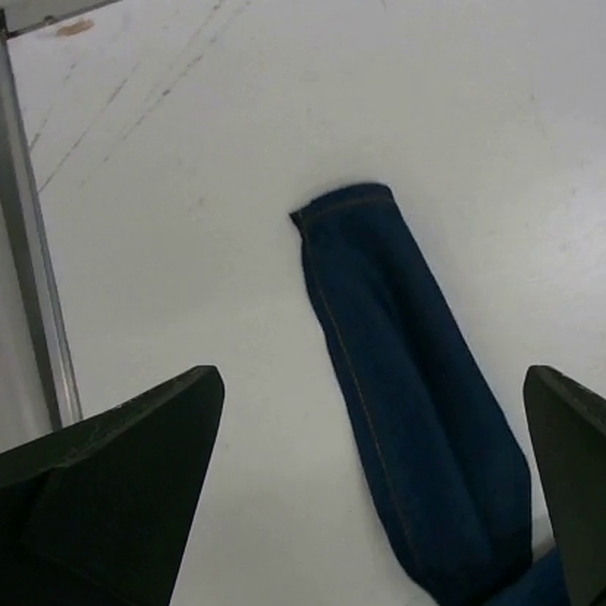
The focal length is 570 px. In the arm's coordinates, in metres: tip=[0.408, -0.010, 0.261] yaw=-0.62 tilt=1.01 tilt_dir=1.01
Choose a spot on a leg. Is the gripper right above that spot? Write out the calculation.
Leg: at (399, 383)
Spot straight below the gripper: (416, 384)
Error right in the picture ≈ -0.011 m
Error up in the picture ≈ 0.000 m
Picture right, in the arm's axes = (cos(yaw), sin(yaw)) = (cos(-0.62), sin(-0.62)) = (0.814, -0.581)
Picture up, in the arm's axes = (-sin(yaw), cos(yaw)) = (0.581, 0.814)
Move = error right * picture right + error up * picture up = -0.011 * (0.814, -0.581) + 0.000 * (0.581, 0.814) = (-0.009, 0.006) m
Goal = tip + move = (0.408, -0.010) + (-0.009, 0.006) = (0.399, -0.004) m
Distance to move = sqrt((-0.009)^2 + 0.006^2) = 0.011 m
Lined up (within 0.02 m)? 0.011 < 0.02, so yes
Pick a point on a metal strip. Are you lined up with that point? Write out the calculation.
Metal strip: at (24, 235)
Spot straight below the gripper: (416, 384)
Error right in the picture ≈ -0.303 m
Error up in the picture ≈ 0.115 m
Picture right, in the arm's axes = (cos(yaw), sin(yaw)) = (cos(-0.62), sin(-0.62)) = (0.814, -0.581)
Picture up, in the arm's axes = (-sin(yaw), cos(yaw)) = (0.581, 0.814)
Move = error right * picture right + error up * picture up = -0.303 * (0.814, -0.581) + 0.115 * (0.581, 0.814) = (-0.180, 0.270) m
Goal = tip + move = (0.408, -0.010) + (-0.180, 0.270) = (0.228, 0.260) m
Distance to move = sqrt((-0.180)^2 + 0.270^2) = 0.324 m
Lined up (within 0.02 m)? 0.324 >= 0.02, so no
